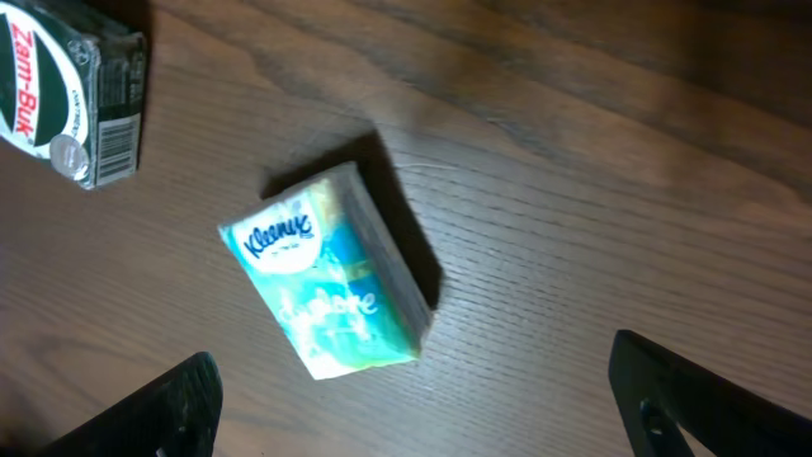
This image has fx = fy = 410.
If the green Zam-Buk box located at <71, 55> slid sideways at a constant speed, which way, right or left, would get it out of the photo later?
Right
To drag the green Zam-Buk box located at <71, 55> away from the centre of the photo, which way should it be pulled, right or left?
Left
